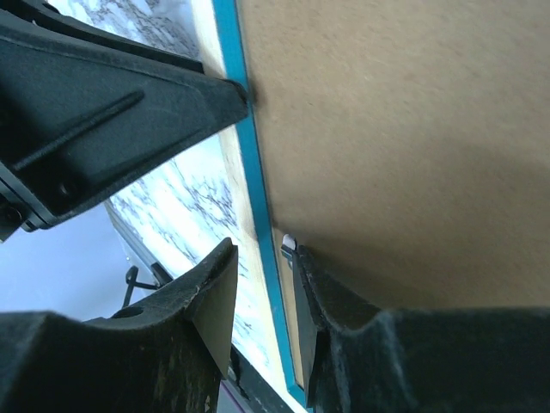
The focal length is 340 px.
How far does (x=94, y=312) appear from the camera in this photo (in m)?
0.688

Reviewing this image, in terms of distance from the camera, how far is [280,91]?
0.378 ft

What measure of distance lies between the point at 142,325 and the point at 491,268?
0.273 feet

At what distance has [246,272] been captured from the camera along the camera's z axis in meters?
0.239

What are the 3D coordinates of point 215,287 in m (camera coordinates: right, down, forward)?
(-0.019, 0.024, 0.101)

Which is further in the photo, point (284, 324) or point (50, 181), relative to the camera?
point (284, 324)

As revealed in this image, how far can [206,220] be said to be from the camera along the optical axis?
0.253 meters

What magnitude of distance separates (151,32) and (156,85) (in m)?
0.098

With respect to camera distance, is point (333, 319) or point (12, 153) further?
point (12, 153)

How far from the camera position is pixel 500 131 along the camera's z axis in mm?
71

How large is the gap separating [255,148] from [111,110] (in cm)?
5.4

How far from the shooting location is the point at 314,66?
0.327 ft

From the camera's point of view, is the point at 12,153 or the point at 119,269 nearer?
the point at 12,153

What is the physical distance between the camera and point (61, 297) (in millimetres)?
623

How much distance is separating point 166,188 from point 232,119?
0.191m

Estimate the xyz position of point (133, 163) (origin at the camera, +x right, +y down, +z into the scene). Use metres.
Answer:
(-0.054, -0.017, 0.126)

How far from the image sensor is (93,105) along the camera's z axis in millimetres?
114
